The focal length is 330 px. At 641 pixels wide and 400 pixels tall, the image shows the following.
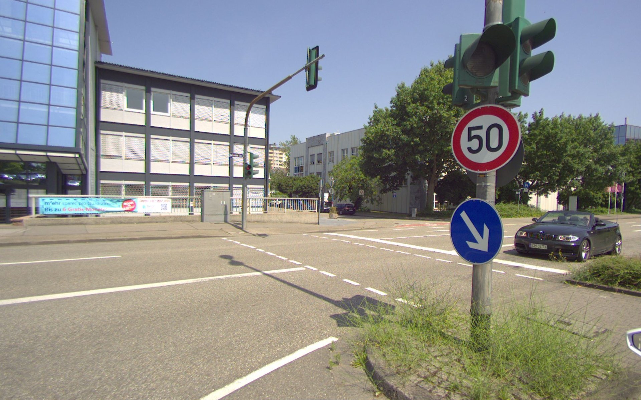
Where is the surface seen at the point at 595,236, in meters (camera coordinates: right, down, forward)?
(7.90, 0.94, 9.54)

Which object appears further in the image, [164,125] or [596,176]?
[596,176]

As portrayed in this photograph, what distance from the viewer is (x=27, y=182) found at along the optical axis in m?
17.6

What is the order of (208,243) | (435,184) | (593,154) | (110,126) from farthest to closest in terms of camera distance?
1. (593,154)
2. (435,184)
3. (110,126)
4. (208,243)

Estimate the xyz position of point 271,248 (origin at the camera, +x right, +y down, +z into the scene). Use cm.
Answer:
(-149, 129, 956)

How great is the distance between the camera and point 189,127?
26937mm

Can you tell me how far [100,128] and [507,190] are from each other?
92.1ft

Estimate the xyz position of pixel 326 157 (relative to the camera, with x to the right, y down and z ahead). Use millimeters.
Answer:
(709, -8524, 65312)

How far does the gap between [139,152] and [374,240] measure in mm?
21561

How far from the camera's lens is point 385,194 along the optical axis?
1988 inches

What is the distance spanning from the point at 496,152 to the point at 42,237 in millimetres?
12900

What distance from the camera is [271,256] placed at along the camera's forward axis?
27.2 ft

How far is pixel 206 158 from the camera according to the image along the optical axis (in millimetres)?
27942

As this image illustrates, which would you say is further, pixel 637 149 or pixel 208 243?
pixel 637 149

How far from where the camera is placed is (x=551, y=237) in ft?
29.6

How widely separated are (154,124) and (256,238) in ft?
62.6

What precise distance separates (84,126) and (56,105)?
2589 mm

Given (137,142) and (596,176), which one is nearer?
(137,142)

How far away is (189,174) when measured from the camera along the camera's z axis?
27.2 metres

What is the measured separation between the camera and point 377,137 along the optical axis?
104 feet

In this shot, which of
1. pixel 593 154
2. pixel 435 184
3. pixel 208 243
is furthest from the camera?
pixel 593 154

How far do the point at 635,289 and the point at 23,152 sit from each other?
23468 mm

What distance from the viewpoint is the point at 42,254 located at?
26.4ft
